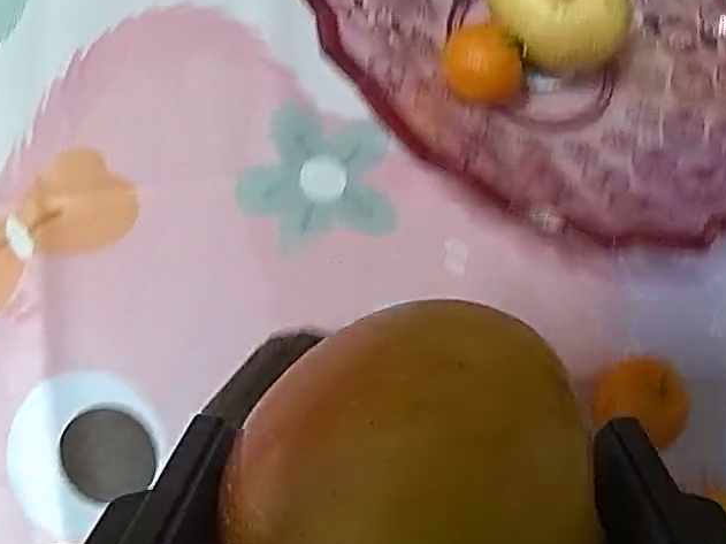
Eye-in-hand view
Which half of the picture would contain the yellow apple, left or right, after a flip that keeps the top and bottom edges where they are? left
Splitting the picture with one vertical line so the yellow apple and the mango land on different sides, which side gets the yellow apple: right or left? right
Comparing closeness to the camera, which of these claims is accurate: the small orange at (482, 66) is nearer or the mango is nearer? the mango is nearer
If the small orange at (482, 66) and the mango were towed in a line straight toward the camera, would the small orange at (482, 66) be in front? no
